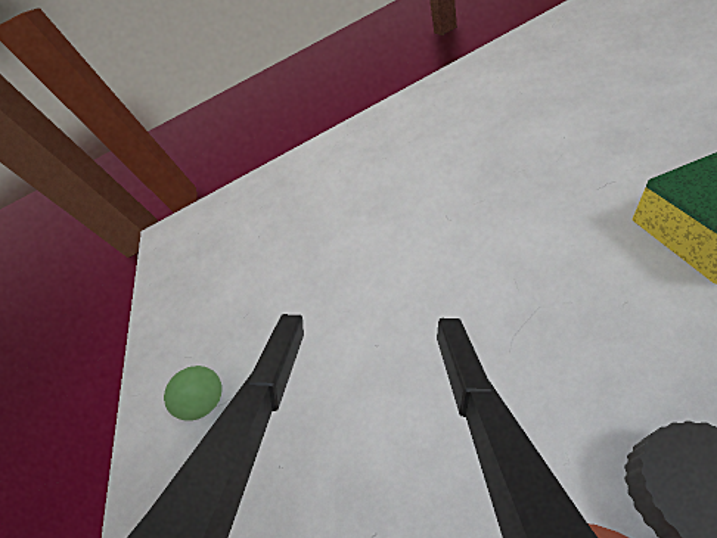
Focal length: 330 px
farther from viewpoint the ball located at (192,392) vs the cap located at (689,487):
ball
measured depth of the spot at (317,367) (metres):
0.257
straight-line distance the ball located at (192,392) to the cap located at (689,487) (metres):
0.278
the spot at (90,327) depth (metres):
1.823
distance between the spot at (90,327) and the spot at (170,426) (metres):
2.043
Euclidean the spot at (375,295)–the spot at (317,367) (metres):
0.076
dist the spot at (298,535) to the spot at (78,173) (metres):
2.271
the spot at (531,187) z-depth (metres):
0.298
